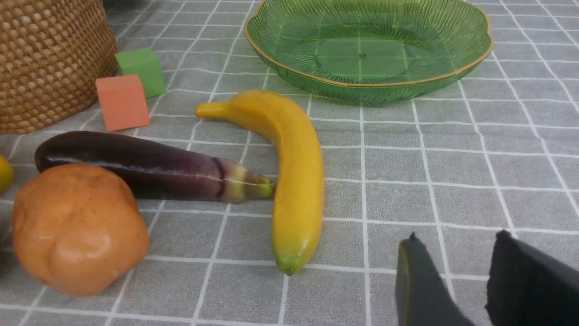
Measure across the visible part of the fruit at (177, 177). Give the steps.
Physical size ≈ 15.2 cm
Endpoints: (41, 144), (261, 198)
Apparent size = √((261 - 41)² + (198 - 144)²) = 227 px
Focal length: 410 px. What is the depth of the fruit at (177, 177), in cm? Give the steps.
Distance from the camera = focal length · physical size / apparent size = 410 · 15.2 / 227 = 27.5 cm
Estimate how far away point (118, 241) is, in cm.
22.1
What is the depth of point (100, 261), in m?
0.215
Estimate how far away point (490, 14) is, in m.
0.517
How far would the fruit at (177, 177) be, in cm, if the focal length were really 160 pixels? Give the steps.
Distance from the camera = focal length · physical size / apparent size = 160 · 15.2 / 227 = 10.7 cm
